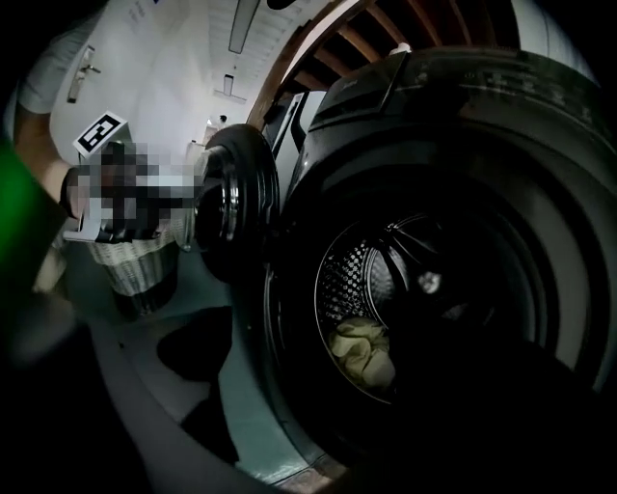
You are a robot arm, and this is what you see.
(1) What distance is the round door located at [236, 203] from the camera at? Tell me briefly.
Solution: 11.6 in or so.
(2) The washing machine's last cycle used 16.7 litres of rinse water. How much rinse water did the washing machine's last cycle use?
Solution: 16.7 litres
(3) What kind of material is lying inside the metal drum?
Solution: cloth
(4) what is distance of the point at [262, 174] to the camera
Tell me briefly.
Solution: 11.1 in or so.
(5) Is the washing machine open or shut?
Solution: open
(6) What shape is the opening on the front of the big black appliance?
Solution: round
